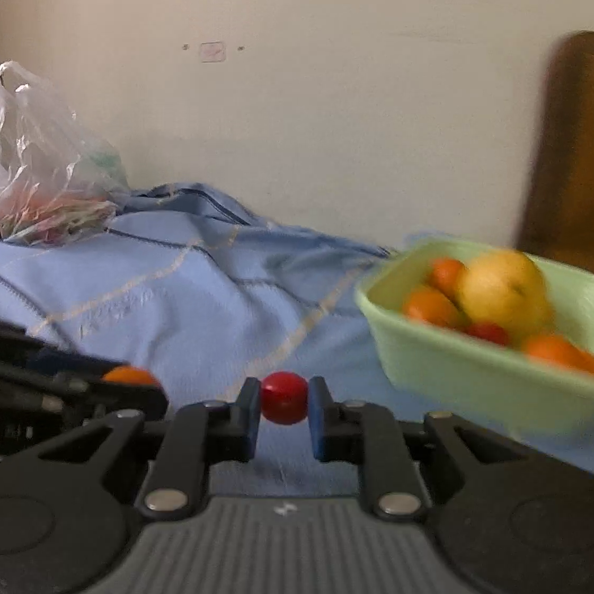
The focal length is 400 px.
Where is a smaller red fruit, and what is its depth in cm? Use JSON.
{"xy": [284, 397], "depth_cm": 13.3}
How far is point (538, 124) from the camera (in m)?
0.276
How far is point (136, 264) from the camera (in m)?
0.362
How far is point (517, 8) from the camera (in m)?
0.237
